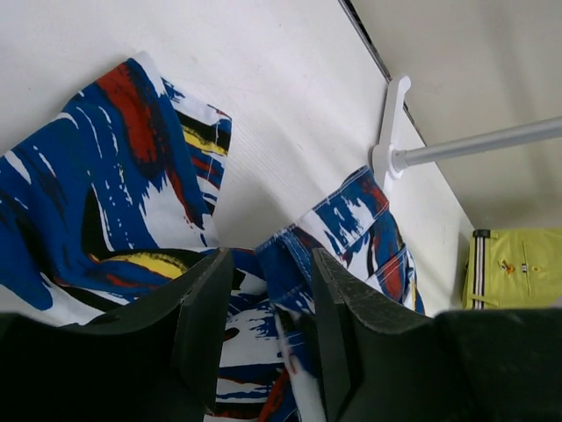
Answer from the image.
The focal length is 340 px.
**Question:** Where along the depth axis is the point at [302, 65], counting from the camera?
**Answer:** 0.422 meters

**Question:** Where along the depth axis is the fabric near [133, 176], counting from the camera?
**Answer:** 0.244 meters

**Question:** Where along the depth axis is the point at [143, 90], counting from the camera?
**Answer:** 0.243 meters

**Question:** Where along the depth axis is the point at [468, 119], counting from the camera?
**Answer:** 0.657 meters

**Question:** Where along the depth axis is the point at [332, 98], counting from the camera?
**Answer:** 0.464 meters

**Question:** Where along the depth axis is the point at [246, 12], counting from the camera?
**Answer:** 0.362 meters

